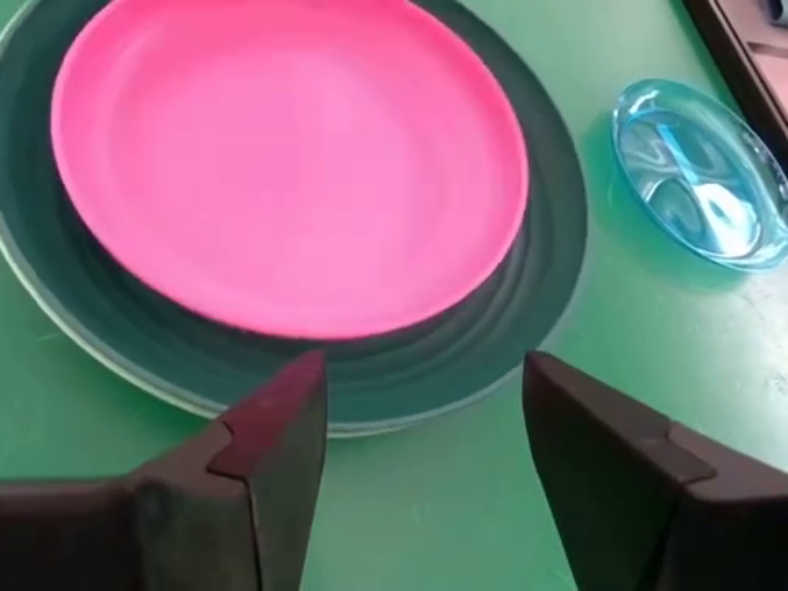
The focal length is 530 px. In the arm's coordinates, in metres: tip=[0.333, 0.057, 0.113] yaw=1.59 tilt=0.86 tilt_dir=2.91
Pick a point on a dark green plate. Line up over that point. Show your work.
Dark green plate: pixel (407, 375)
Going straight down, the gripper lands at: (319, 472)
Error right in the image ≈ 0.026 m
Error up in the image ≈ 0.031 m
Image right, in the arm's axes = (cos(yaw), sin(yaw)) = (cos(1.59), sin(1.59)) = (-0.019, 1.000)
Image up, in the arm's axes = (-sin(yaw), cos(yaw)) = (-1.000, -0.019)
Move = error right × image right + error up × image up = 0.026 × (-0.019, 1.000) + 0.031 × (-1.000, -0.019) = (-0.031, 0.025) m
Target = tip + move = (0.333, 0.057) + (-0.031, 0.025) = (0.302, 0.082) m
Length of the move = √((-0.031)² + 0.025²) = 0.040 m
Lined up already (within 0.02 m)? 0.040 ≥ 0.02, so no
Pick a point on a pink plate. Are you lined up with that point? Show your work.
Pink plate: pixel (288, 138)
Going straight down, the gripper lands at: (319, 472)
Error right in the image ≈ -0.026 m
Error up in the image ≈ 0.149 m
Image right, in the arm's axes = (cos(yaw), sin(yaw)) = (cos(1.59), sin(1.59)) = (-0.019, 1.000)
Image up, in the arm's axes = (-sin(yaw), cos(yaw)) = (-1.000, -0.019)
Move = error right × image right + error up × image up = -0.026 × (-0.019, 1.000) + 0.149 × (-1.000, -0.019) = (-0.149, -0.029) m
Target = tip + move = (0.333, 0.057) + (-0.149, -0.029) = (0.184, 0.028) m
Length of the move = √((-0.149)² + (-0.029)²) = 0.152 m
Lined up (within 0.02 m)? 0.152 ≥ 0.02, so no
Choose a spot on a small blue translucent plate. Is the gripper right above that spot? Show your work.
Small blue translucent plate: pixel (708, 179)
Going straight down, the gripper lands at: (319, 472)
Error right in the image ≈ 0.266 m
Error up in the image ≈ 0.208 m
Image right, in the arm's axes = (cos(yaw), sin(yaw)) = (cos(1.59), sin(1.59)) = (-0.019, 1.000)
Image up, in the arm's axes = (-sin(yaw), cos(yaw)) = (-1.000, -0.019)
Move = error right × image right + error up × image up = 0.266 × (-0.019, 1.000) + 0.208 × (-1.000, -0.019) = (-0.213, 0.262) m
Target = tip + move = (0.333, 0.057) + (-0.213, 0.262) = (0.120, 0.319) m
Length of the move = √((-0.213)² + 0.262²) = 0.338 m
Lined up (within 0.02 m)? 0.338 ≥ 0.02, so no
